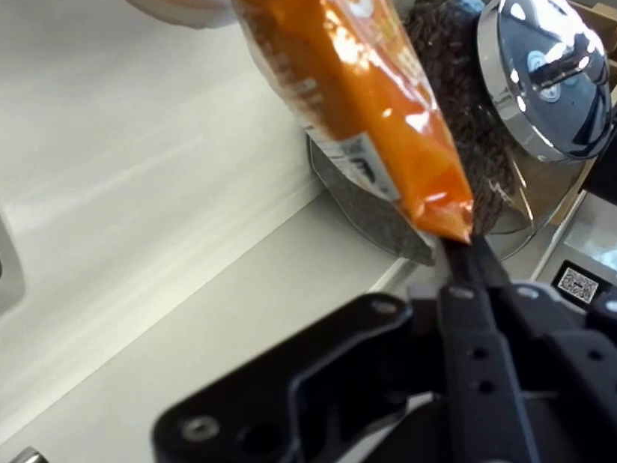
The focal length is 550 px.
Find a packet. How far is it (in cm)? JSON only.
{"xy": [357, 90], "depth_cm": 13.2}
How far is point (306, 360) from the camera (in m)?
0.102
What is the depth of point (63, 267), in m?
0.295
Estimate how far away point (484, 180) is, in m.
0.402
